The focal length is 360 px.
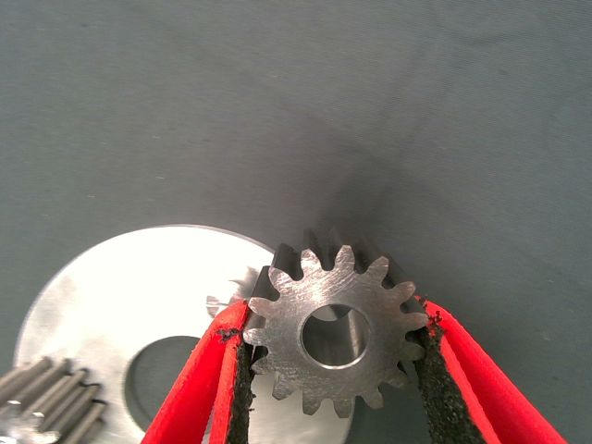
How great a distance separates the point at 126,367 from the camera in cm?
13.8

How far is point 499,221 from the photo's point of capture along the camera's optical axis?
141 millimetres

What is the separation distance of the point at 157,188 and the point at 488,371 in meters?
0.121

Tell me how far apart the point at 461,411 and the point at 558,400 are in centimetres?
12.6

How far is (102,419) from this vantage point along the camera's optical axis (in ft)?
0.459

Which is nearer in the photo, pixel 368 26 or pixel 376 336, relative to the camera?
pixel 376 336

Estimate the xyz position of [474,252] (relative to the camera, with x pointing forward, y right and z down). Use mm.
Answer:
(142, 69, 14)

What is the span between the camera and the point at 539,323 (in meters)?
0.147

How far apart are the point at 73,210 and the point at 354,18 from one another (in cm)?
12.9

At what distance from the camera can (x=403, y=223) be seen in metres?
0.140

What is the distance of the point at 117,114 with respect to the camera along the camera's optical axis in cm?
13.2

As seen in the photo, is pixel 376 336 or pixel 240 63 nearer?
pixel 376 336

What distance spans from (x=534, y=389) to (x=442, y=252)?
74 mm

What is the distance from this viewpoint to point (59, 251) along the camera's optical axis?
5.44 inches

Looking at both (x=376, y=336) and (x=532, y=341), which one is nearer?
(x=376, y=336)

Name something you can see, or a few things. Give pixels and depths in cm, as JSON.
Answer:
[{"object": "plate", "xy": [121, 296], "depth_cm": 13.4}, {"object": "smaller gear", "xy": [333, 335], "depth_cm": 8.9}]

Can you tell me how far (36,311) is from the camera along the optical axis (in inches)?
5.32

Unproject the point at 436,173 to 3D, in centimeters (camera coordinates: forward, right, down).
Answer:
(13.8, 5.2, -1.7)
